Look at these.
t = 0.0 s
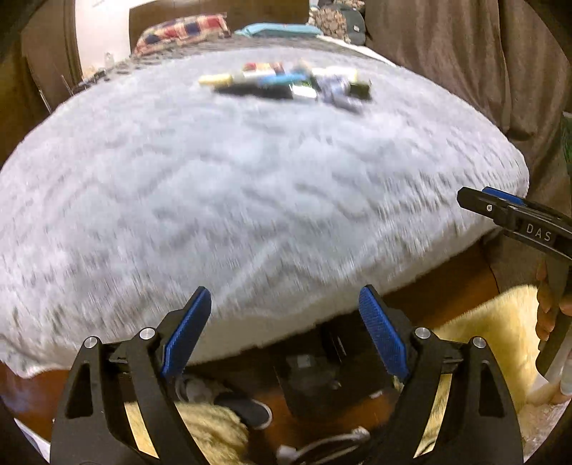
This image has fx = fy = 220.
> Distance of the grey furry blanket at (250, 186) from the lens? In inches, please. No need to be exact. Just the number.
6
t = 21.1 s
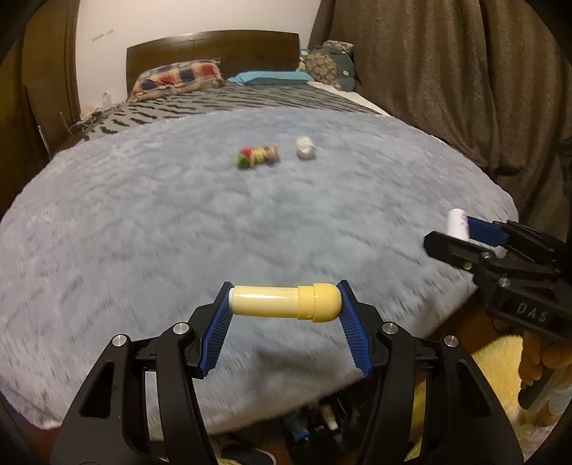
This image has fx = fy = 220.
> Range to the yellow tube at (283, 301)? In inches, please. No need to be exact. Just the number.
4
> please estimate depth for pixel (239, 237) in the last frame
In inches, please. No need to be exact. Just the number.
9
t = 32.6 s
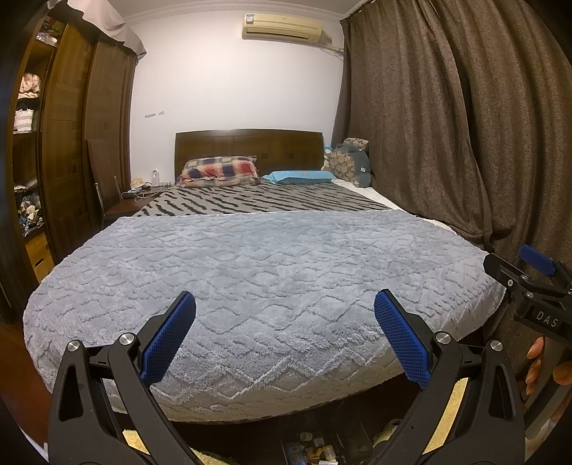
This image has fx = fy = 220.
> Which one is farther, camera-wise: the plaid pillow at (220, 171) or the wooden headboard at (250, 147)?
wooden headboard
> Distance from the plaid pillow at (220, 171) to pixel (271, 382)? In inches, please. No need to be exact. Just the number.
64
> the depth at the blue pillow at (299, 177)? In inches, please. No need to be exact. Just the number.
70
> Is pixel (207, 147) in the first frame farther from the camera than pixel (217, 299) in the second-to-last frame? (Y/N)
Y
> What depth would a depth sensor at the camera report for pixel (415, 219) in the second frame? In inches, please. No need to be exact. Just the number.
11
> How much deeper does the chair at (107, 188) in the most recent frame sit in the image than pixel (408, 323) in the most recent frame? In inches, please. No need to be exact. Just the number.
47
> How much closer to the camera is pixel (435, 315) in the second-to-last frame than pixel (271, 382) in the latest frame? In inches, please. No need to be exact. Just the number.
3
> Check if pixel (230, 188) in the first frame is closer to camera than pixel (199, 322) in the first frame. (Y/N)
N
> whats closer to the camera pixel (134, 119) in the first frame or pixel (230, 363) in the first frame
pixel (134, 119) in the first frame
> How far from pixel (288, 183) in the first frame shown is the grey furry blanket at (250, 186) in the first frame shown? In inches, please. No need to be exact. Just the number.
1
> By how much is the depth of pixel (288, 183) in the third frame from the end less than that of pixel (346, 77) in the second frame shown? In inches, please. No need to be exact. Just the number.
46
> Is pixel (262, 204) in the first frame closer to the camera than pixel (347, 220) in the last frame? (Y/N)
Y
